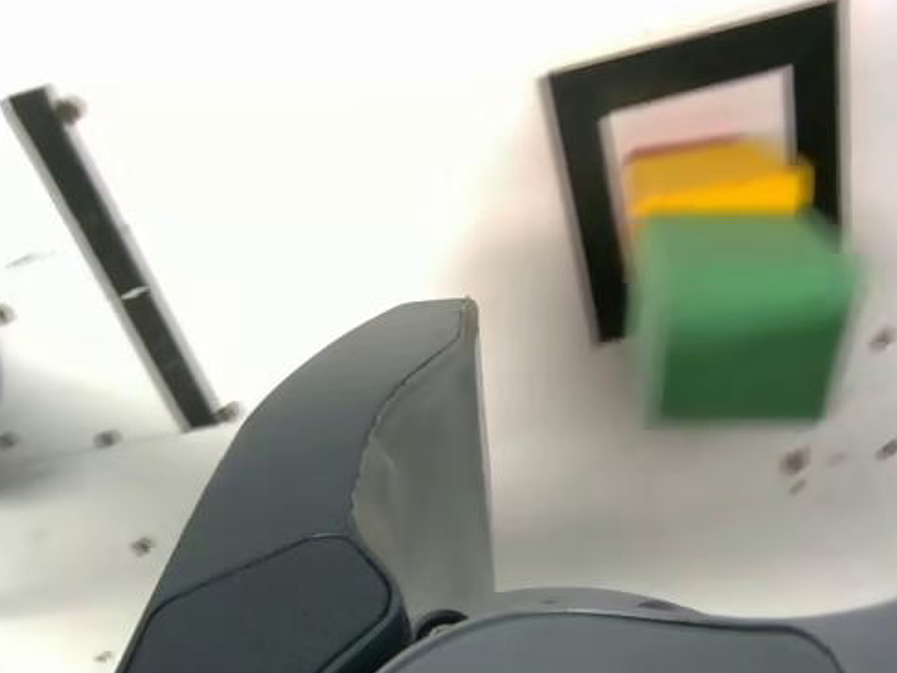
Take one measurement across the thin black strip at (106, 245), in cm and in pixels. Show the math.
True span ≈ 14.8 cm
Edges: (23, 93), (205, 425)
Span in the image = √((205 − 23)² + (425 − 93)²) = 379 px
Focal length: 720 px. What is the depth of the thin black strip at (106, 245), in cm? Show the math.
Distance = focal length × true span ÷ span in the image = 720 × 14.8 ÷ 379 = 28.1 cm
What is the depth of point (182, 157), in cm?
26.5
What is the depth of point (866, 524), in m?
0.330
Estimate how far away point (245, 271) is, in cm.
28.6
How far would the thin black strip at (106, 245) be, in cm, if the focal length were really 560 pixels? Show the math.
Distance = focal length × true span ÷ span in the image = 560 × 14.8 ÷ 379 = 21.9 cm
